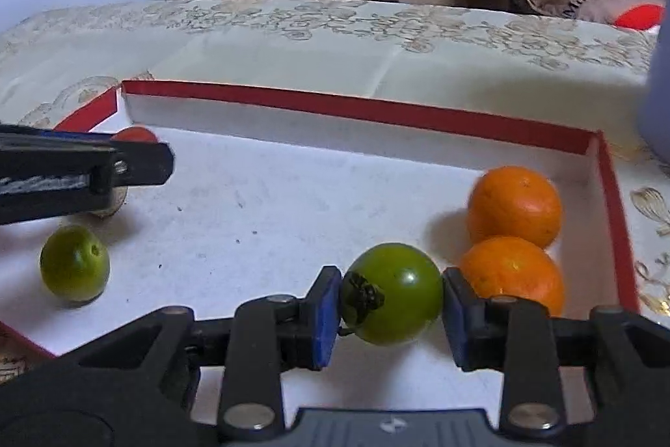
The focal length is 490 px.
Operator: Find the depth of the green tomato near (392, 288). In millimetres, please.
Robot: approximately 126 mm
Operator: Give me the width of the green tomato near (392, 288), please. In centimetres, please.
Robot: approximately 3.0 cm
